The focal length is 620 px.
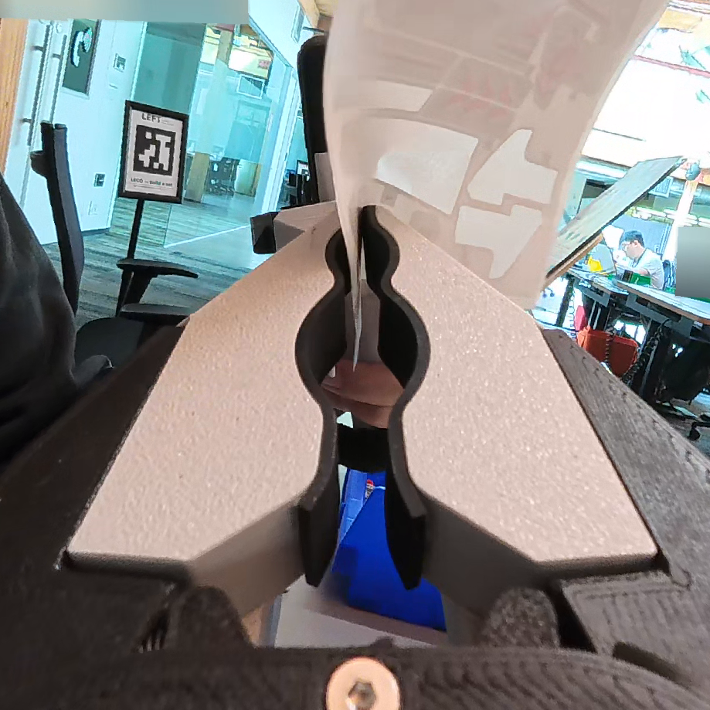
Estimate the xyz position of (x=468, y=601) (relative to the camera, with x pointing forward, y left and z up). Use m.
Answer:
(0.077, -0.013, -0.027)

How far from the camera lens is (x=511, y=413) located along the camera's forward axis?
8.2 cm

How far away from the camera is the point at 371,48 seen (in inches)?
4.02

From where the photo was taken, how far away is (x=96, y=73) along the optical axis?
4.456 m

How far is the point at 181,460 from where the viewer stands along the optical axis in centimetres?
7.7

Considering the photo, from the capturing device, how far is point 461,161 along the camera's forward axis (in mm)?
129

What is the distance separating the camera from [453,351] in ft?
0.299

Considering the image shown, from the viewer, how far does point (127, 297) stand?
1.951 metres

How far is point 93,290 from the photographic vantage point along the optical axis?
3.731m

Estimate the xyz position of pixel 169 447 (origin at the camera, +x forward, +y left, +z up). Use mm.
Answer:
(78, 22, -10)

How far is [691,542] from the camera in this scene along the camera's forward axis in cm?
6.9

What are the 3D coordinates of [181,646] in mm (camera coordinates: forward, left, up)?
(61, 16, -25)
